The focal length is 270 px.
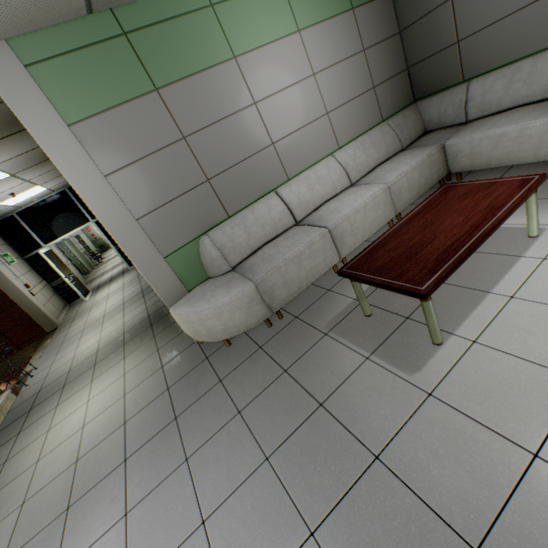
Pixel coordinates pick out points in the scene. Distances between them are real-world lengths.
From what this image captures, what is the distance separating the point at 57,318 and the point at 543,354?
10353mm

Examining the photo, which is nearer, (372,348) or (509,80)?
(372,348)

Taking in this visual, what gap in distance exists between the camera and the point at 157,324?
460 centimetres

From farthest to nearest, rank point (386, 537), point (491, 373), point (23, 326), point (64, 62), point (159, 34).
point (23, 326) → point (159, 34) → point (64, 62) → point (491, 373) → point (386, 537)

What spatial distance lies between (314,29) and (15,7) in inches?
122

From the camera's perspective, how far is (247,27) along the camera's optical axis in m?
3.15

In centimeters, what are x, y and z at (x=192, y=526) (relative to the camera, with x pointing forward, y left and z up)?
(167, 50, -154)

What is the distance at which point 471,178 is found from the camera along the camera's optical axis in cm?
382

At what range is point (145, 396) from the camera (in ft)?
9.94

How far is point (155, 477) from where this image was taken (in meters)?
2.09

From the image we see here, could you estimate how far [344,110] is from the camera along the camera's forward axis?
3.98 meters

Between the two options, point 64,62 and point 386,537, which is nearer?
point 386,537

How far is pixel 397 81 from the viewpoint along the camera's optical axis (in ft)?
14.3

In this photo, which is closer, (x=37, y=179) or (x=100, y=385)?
(x=100, y=385)

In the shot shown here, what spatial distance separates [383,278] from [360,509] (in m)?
1.34

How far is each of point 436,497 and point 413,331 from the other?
1.08 metres

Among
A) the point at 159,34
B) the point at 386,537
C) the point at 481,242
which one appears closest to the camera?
the point at 386,537

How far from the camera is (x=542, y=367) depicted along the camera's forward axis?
1.53m

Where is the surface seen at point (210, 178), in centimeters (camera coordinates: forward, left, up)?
(325, 76, 113)

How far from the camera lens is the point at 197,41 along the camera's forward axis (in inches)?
116

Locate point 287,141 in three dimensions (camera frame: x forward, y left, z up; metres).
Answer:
(3.64, -0.18, 1.76)

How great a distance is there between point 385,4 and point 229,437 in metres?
5.84

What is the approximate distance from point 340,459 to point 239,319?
156 cm
